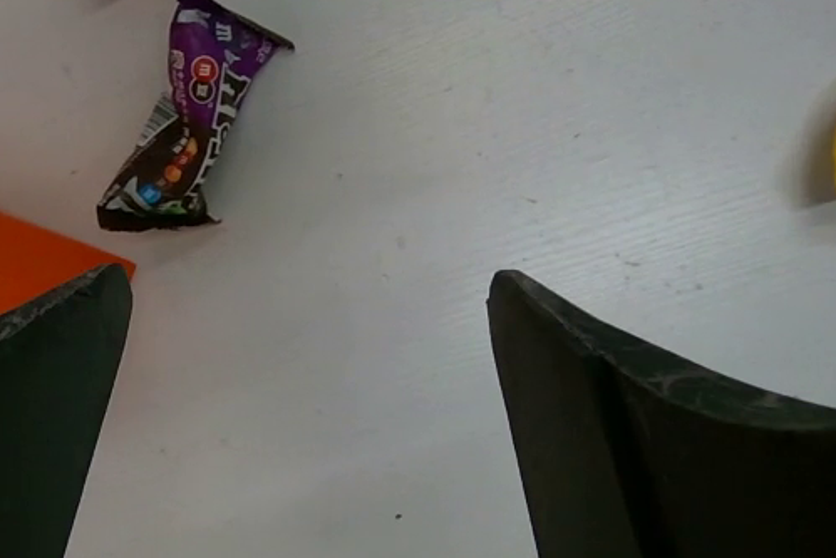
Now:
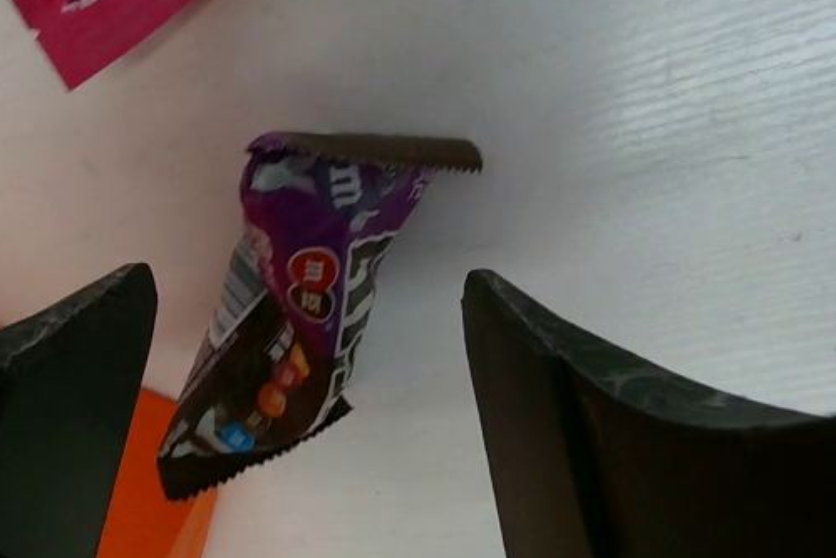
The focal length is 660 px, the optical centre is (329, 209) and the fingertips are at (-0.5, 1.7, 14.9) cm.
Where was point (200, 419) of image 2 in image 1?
[127, 182]
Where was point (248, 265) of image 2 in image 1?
[165, 109]
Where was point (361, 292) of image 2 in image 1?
[228, 99]
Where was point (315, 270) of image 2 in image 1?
[205, 69]
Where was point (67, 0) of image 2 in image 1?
out of view
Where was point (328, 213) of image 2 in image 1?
[213, 43]
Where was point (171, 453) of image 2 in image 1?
[107, 204]
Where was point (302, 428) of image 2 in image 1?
[187, 187]
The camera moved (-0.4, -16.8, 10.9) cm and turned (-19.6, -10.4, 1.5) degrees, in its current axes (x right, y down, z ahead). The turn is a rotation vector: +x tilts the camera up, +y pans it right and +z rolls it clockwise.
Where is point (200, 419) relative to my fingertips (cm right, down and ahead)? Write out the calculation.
Same point in image 1: (127, 182)
Lens distortion: small
With the camera's turn undone = (127, 182) rotated by (19.6, 10.4, -1.5) degrees = (240, -47)
Disparity in y = -47 − 419 = -466 px
Pixels from centre = -47 − 209 = -256 px
Depth = (focal length × move down − pixels from centre × move ahead) / disparity = (660 × (-16.8) − (-256) × 10.9) / (-466) = (-11088 − (-2790.4)) / (-466) = -8297.6 / (-466) = 17.8 cm
Right of the camera = (x − centre x) × depth / focal length = (200 − 329) × 17.8 / 660 = -3.5 cm
Down from the camera = (y − centre y) × depth / focal length = (419 − 209) × 17.8 / 660 = 5.7 cm
From the fingertips = (right, down, depth) − fingertips = (-3.5, 5.7, 17.8) − (-0.5, 1.7, 14.9) = (-3.0, 4.0, 2.9) cm
Is that point where the fingertips would close? no
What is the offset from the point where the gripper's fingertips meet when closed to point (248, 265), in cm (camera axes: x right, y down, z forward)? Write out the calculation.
Same point in image 1: (165, 109)
Lens distortion: small
With the camera's turn undone = (165, 109) rotated by (19.6, 10.4, -1.5) degrees = (271, -135)
Disparity in y = -135 − 265 = -400 px
Pixels from centre = -135 − 209 = -344 px
Depth = (focal length × move down − pixels from centre × move ahead) / disparity = (660 × (-16.8) − (-344) × 10.9) / (-400) = (-11088 − (-3749.6)) / (-400) = -7338.4 / (-400) = 18.3 cm
Right of the camera = (x − centre x) × depth / focal length = (248 − 329) × 18.3 / 660 = -2.2 cm
Down from the camera = (y − centre y) × depth / focal length = (265 − 209) × 18.3 / 660 = 1.6 cm
From the fingertips = (right, down, depth) − fingertips = (-2.2, 1.6, 18.3) − (-0.5, 1.7, 14.9) = (-1.7, -0.1, 3.4) cm
Is that point where the fingertips would close? no
